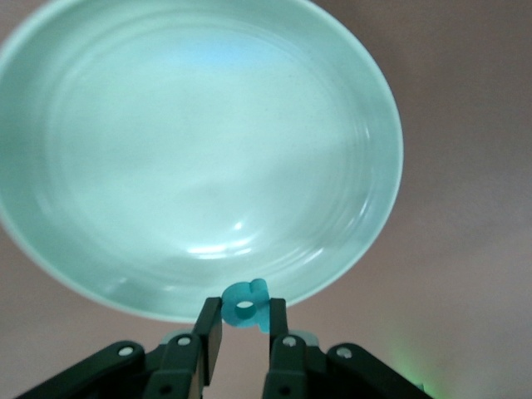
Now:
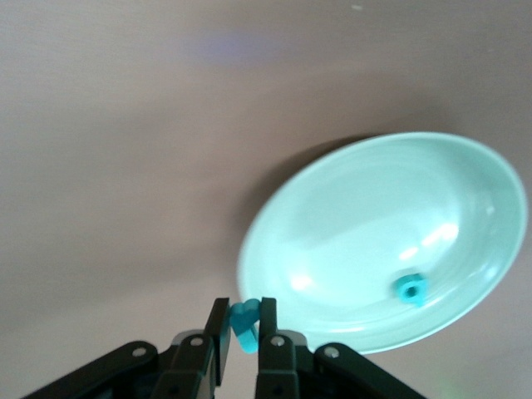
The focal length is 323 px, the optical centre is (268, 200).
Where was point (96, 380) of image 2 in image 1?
on the gripper
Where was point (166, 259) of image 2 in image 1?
out of view
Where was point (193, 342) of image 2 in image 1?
on the gripper
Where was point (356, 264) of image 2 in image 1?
[202, 209]
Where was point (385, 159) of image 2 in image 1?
[182, 45]
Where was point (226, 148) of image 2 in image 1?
out of view
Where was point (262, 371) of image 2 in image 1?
on the gripper
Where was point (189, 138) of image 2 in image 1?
out of view
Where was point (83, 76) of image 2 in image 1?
out of view
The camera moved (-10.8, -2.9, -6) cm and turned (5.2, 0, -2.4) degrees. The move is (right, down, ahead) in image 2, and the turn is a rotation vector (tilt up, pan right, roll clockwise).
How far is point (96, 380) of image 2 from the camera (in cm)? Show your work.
Same point in image 1: it moves with the camera, so can't triangulate
Depth ≈ 9.6 cm
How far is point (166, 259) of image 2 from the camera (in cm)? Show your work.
Same point in image 1: out of view, so can't triangulate
Depth ≈ 23.7 cm
